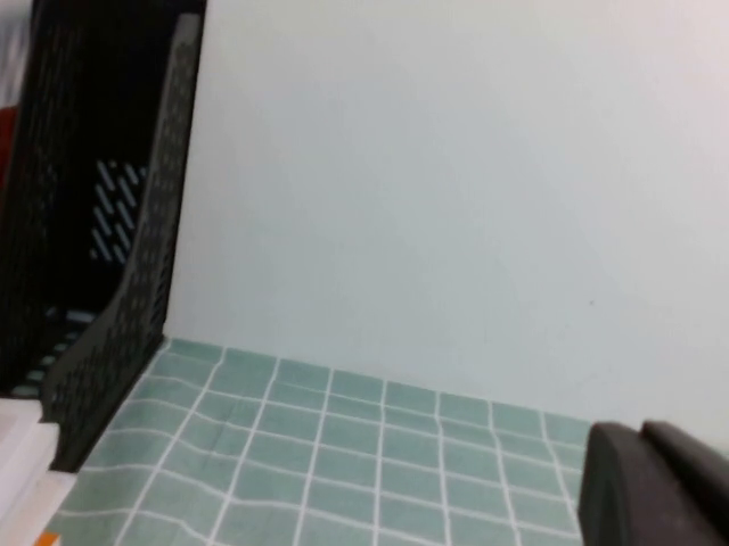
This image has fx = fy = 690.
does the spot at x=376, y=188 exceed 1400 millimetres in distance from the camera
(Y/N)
N.
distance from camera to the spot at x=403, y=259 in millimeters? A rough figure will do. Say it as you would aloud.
Five hundred eighty-four millimetres.
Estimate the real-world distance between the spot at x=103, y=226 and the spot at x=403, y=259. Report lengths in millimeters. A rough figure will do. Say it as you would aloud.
Two hundred fifty-one millimetres.
